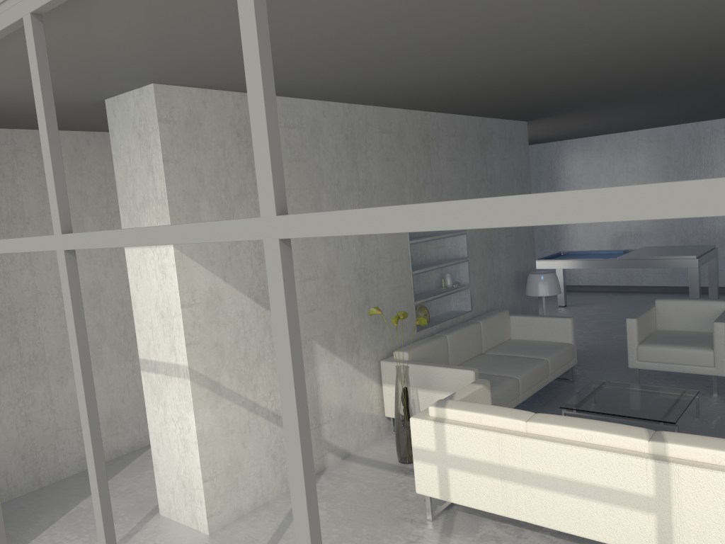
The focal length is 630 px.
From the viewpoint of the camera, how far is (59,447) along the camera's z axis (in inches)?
178

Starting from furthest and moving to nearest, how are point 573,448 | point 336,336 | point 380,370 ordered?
point 380,370, point 336,336, point 573,448

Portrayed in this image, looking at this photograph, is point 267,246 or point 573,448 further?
point 573,448

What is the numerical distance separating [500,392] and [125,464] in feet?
9.32

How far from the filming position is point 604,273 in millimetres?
10108

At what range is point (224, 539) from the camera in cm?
349

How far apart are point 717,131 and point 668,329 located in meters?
4.55

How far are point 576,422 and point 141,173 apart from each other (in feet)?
8.55

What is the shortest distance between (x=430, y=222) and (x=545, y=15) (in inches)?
78.1

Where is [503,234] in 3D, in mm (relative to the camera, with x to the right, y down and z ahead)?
(1431, -386, 6392)

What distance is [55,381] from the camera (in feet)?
14.8

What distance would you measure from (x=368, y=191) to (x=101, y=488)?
10.1 feet

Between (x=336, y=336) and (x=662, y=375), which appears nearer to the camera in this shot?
(x=336, y=336)

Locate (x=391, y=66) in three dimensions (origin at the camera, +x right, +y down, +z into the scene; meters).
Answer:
(0.16, -1.12, 3.42)

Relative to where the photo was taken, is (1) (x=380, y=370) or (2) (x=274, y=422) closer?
(2) (x=274, y=422)

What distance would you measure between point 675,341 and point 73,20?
503 cm

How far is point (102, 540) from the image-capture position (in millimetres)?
2057

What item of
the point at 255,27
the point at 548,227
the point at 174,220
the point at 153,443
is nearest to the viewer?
the point at 255,27

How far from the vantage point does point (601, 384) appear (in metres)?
4.95

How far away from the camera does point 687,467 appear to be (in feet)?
8.45

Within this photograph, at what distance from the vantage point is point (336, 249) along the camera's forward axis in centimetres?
441

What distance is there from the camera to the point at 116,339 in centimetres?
487

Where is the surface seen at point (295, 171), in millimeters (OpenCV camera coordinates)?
(-437, -658, 4097)
